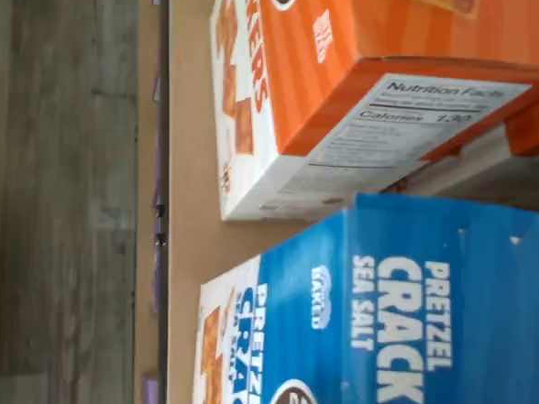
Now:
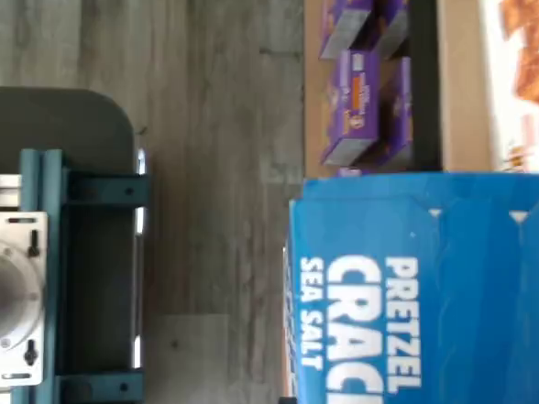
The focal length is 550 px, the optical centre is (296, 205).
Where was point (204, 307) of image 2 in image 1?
[19, 367]
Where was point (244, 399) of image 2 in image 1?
out of view
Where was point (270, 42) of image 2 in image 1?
[104, 84]
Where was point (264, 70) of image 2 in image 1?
[96, 111]
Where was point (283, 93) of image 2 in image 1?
[117, 136]
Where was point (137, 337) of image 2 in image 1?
out of view
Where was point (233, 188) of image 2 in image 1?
[57, 234]
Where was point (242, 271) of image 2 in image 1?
[65, 325]
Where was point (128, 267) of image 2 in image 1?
out of view
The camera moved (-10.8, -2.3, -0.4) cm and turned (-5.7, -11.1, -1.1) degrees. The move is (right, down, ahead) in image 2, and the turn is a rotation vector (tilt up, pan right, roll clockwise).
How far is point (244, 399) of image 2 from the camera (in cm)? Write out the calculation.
Match in image 1: out of view, so can't triangulate
Depth ~ 101.9 cm
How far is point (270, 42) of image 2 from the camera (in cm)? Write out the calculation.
Match in image 1: (104, 84)
Lens distortion: small
With the camera's turn undone = (104, 84) rotated by (5.7, 11.1, 1.1) degrees = (217, 30)
Disparity in x = 217 - 270 = -53 px
Pixels from centre = 217 - 296 = -79 px
Depth = (focal length * move right - pixels from centre * move ahead) / disparity = (550 * (-10.8) - (-79) * (-0.4)) / (-53) = (-5940 - 31.6) / (-53) = -5971.6 / (-53) = 112.7 cm
